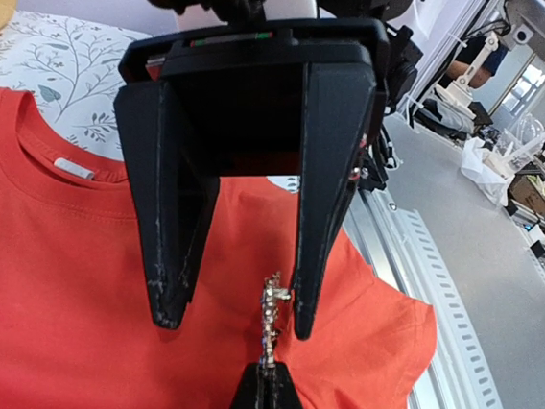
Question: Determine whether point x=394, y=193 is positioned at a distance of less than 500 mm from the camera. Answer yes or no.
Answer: Yes

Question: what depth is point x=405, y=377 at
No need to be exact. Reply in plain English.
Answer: Its depth is about 172 mm.

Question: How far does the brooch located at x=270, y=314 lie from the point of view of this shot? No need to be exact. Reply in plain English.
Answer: The depth is 97 mm.

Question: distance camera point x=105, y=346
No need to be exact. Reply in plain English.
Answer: Point x=105, y=346 sits about 122 mm away.

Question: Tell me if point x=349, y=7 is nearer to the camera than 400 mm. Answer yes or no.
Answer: Yes

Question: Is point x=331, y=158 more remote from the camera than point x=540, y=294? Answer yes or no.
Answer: No

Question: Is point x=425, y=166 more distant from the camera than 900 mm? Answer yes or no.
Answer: No

